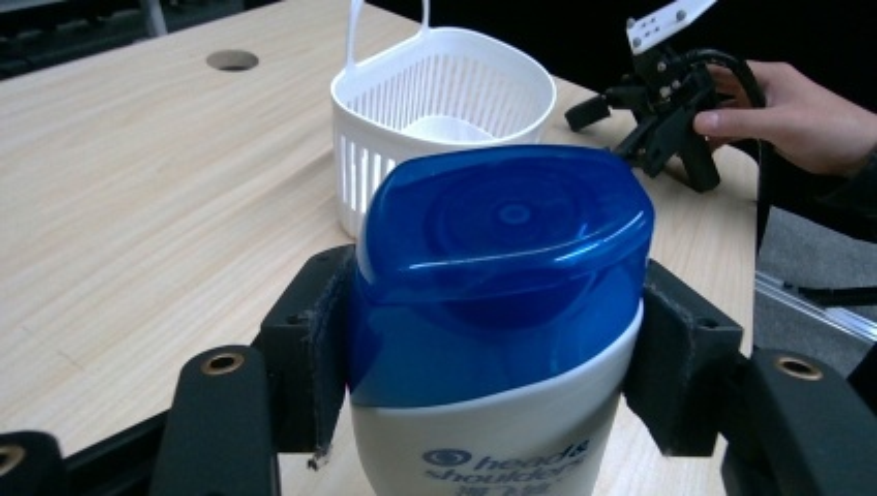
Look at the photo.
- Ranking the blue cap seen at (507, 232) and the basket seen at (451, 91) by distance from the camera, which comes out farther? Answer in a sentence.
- It would be the basket.
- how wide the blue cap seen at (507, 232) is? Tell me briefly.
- Best guess: 0.048 m.
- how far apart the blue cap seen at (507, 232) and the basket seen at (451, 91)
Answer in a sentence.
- It comes to 0.308 m.
